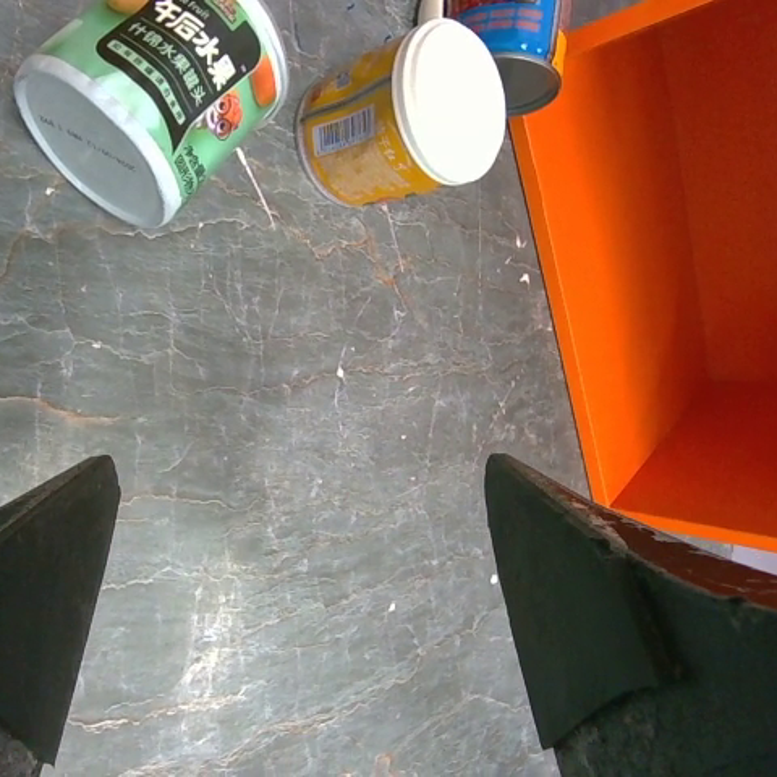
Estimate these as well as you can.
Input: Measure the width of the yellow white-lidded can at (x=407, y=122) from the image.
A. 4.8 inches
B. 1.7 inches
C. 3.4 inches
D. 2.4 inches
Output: D
